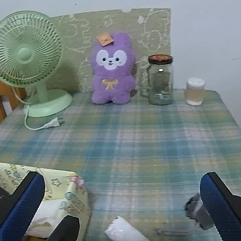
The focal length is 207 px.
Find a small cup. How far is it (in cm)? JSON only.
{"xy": [195, 92], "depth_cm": 57.6}
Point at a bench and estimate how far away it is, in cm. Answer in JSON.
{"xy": [157, 141], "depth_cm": 46.5}
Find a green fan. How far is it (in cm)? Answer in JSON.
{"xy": [26, 61], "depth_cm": 47.7}
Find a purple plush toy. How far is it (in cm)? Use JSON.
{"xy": [112, 69], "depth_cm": 59.4}
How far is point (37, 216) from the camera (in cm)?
23.3
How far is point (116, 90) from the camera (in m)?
0.61
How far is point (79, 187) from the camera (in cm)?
26.1
